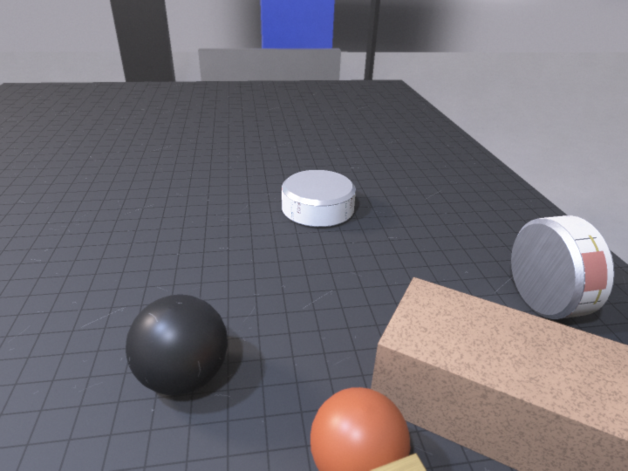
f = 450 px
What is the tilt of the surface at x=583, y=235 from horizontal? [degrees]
18°
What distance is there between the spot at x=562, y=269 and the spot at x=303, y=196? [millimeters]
256 millimeters
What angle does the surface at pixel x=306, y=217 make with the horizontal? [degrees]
90°
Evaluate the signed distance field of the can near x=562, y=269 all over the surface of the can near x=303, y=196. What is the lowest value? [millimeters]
173 millimeters
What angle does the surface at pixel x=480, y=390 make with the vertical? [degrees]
0°
